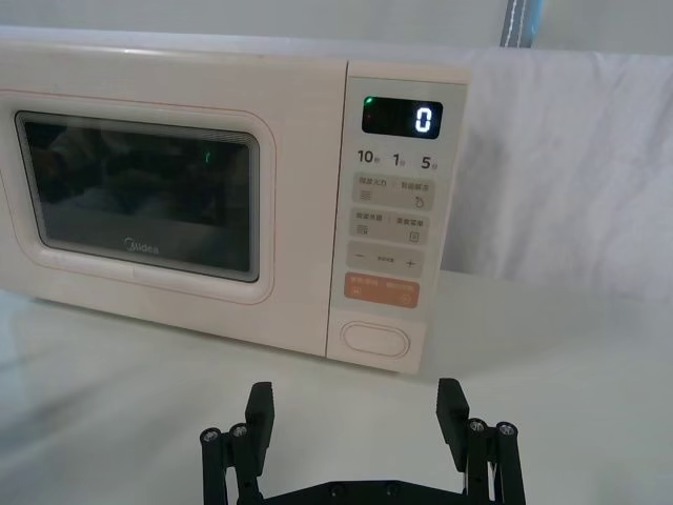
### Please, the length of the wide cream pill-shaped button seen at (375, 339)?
about 5.8 centimeters

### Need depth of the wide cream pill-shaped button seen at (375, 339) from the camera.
about 34.6 centimeters

